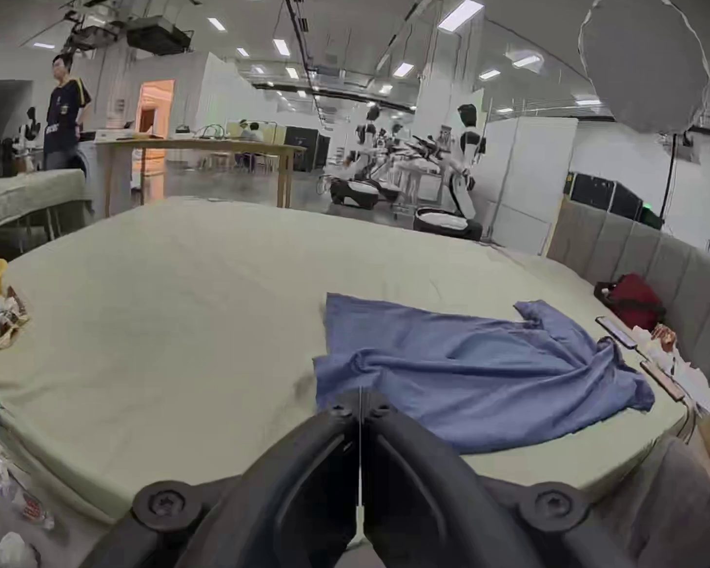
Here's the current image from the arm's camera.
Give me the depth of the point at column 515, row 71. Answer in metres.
5.684 metres
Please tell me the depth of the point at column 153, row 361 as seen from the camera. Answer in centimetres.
27.8 centimetres
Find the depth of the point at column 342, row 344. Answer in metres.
0.387 metres
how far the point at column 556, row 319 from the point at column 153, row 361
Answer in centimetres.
73.8 centimetres
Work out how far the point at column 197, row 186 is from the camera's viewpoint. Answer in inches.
160.8 inches
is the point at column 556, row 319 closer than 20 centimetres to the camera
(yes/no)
No
